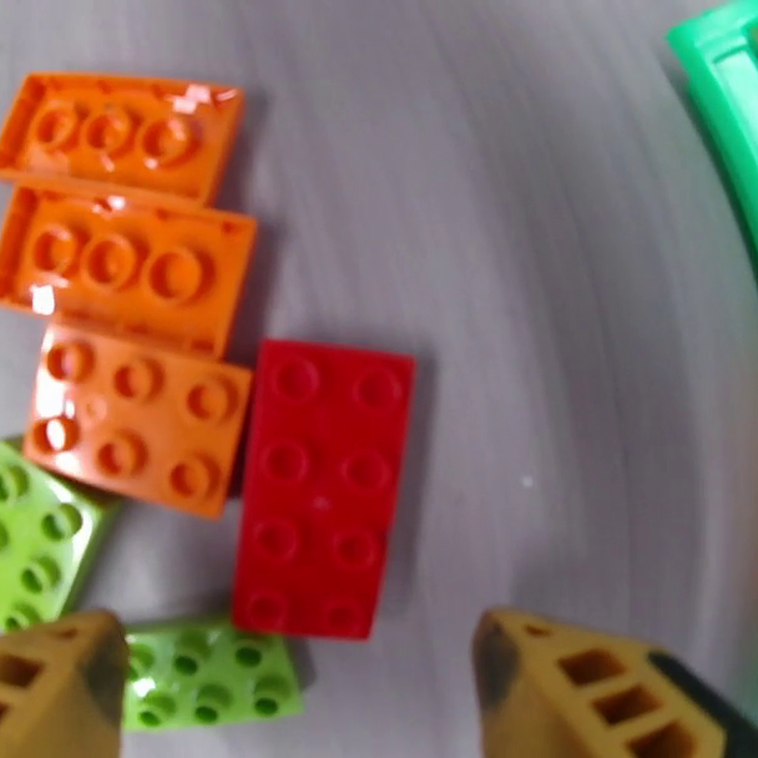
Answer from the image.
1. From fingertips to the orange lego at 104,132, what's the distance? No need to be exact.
About 13 cm.
